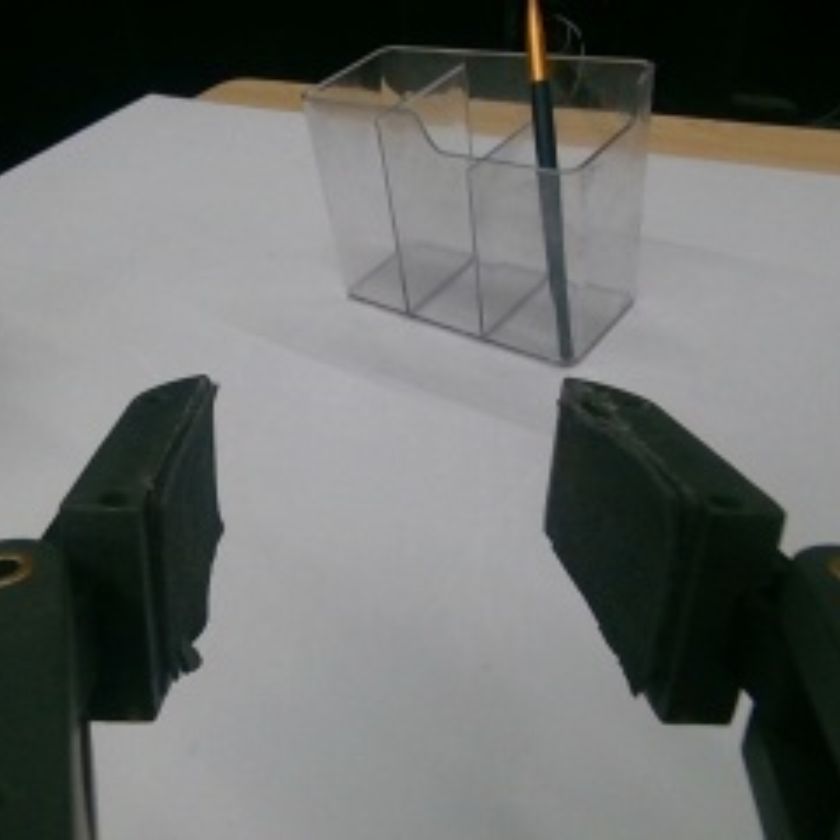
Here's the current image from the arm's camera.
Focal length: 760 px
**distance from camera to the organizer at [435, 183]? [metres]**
approx. 0.295 m

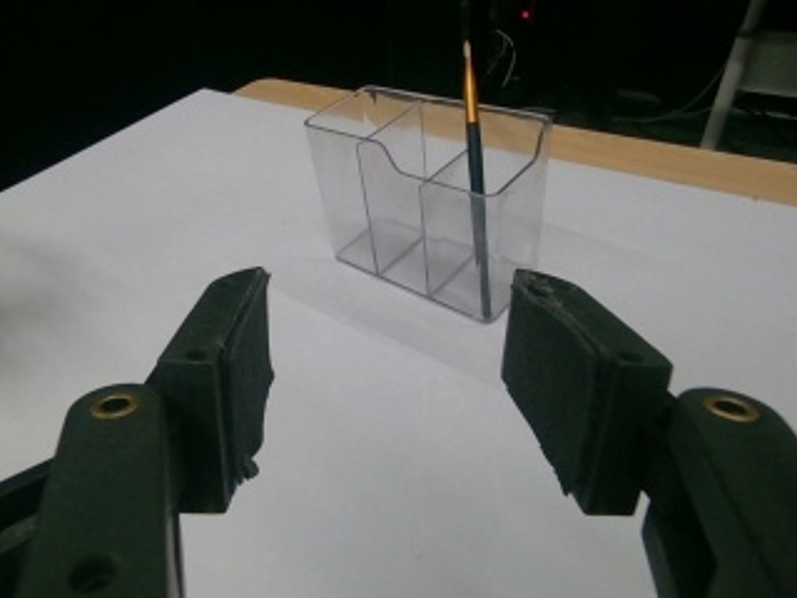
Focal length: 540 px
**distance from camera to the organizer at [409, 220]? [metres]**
approx. 0.302 m

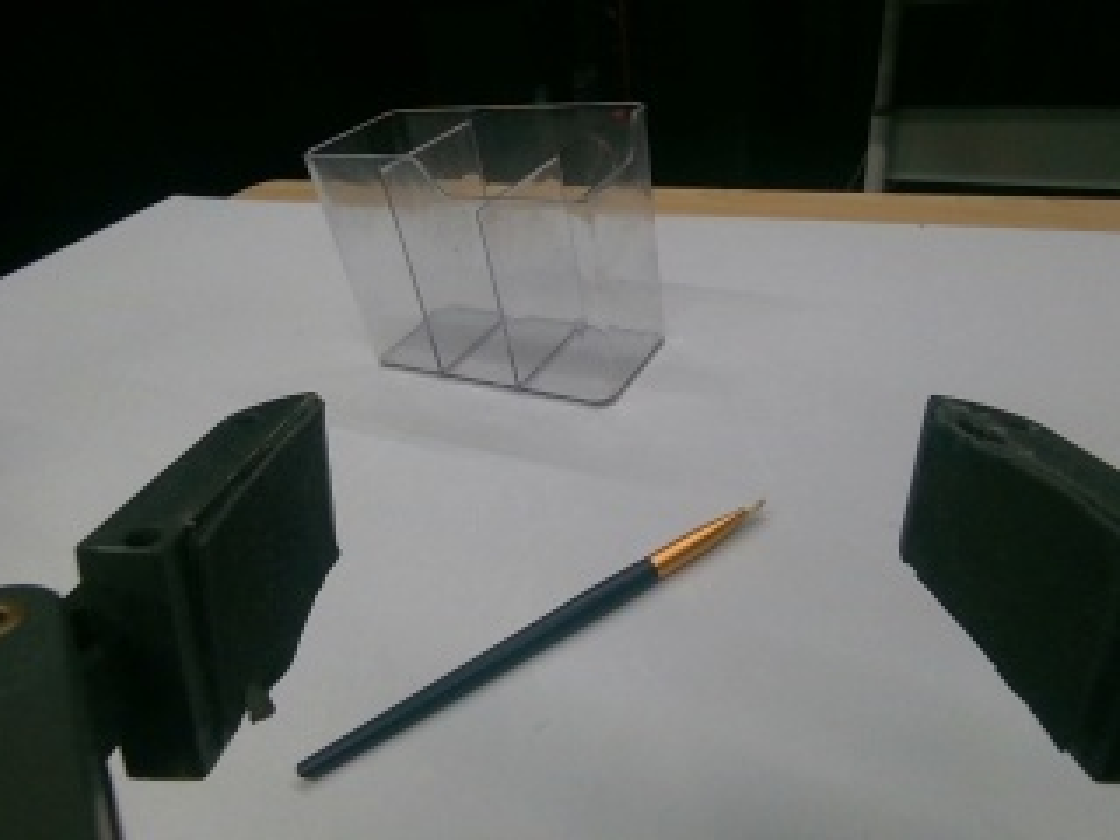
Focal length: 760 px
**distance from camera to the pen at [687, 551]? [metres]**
approx. 0.227 m

